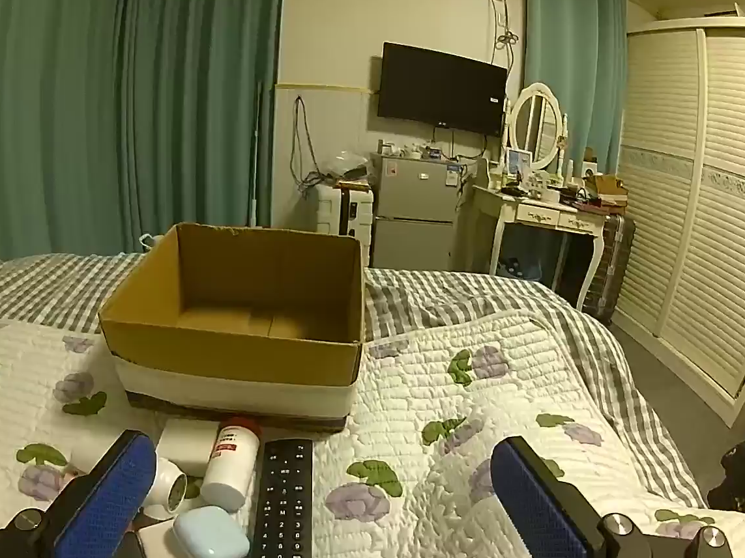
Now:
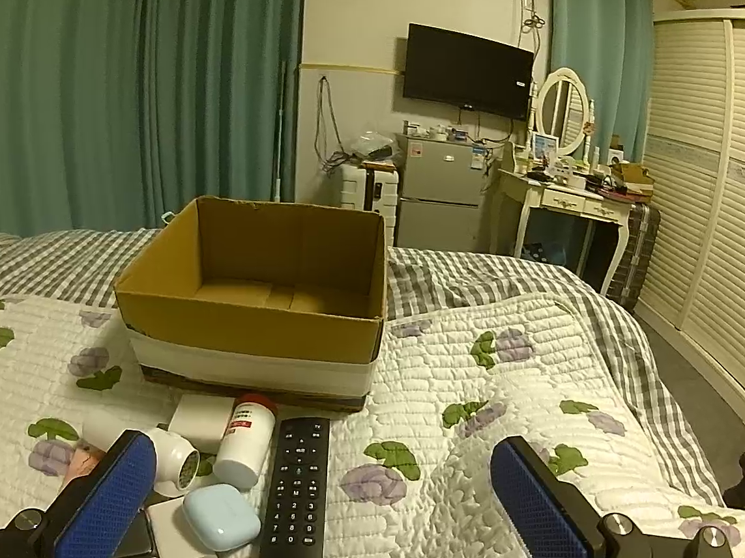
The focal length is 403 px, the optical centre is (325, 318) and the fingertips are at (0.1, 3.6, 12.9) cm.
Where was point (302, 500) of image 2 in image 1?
[289, 519]
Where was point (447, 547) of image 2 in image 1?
out of view
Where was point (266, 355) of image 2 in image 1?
[248, 379]
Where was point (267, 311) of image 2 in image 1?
[249, 337]
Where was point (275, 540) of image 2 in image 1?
out of view
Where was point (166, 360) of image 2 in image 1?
[151, 386]
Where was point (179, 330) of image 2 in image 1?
[163, 356]
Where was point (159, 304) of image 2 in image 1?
[143, 331]
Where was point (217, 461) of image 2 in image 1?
[204, 484]
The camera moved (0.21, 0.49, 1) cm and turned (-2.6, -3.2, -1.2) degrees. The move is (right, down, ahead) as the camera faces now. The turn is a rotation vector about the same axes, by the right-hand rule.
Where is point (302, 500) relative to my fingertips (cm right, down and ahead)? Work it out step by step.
Same point in image 1: (289, 519)
Lens distortion: too large to triangulate
Estimated depth ≈ 26.2 cm
Right of the camera ≈ -1.6 cm
Down from the camera ≈ 12.7 cm
Offset = (right, down, depth) − fingertips = (-1.6, 12.7, 26.2) − (0.1, 3.6, 12.9) = (-1.7, 9.1, 13.3) cm
Between the fingers? no
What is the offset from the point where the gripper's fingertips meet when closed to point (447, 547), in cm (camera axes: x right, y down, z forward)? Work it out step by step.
Same point in image 1: out of view, so can't triangulate
Estimated depth ≈ 21.6 cm
Right of the camera ≈ 7.7 cm
Down from the camera ≈ 14.5 cm
Offset = (right, down, depth) − fingertips = (7.7, 14.5, 21.6) − (0.1, 3.6, 12.9) = (7.6, 10.9, 8.7) cm
Between the fingers? no
